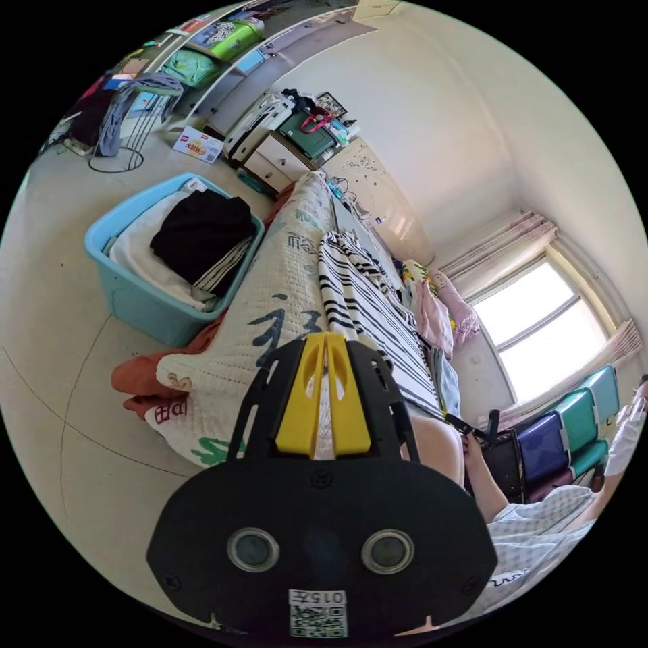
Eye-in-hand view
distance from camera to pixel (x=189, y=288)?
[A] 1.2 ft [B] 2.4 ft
[A] 1.2 ft
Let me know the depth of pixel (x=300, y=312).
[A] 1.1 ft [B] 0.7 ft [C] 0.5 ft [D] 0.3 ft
[B] 0.7 ft
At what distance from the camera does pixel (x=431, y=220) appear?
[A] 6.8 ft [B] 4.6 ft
[A] 6.8 ft
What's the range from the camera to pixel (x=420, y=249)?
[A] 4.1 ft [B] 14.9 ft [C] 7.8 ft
[C] 7.8 ft
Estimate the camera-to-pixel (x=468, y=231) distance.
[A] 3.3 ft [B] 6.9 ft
[B] 6.9 ft
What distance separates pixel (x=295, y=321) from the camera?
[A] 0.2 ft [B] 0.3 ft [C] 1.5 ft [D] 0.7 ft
[D] 0.7 ft
